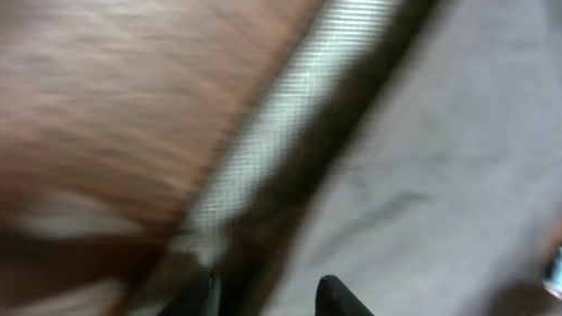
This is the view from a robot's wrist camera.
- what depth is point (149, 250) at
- Approximately 0.091 m.
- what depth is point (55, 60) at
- Approximately 0.061 m.
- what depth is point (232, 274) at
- Approximately 0.116 m.
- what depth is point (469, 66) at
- Approximately 0.157 m.
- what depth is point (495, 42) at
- Approximately 0.163 m.
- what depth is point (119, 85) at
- Approximately 0.070 m.
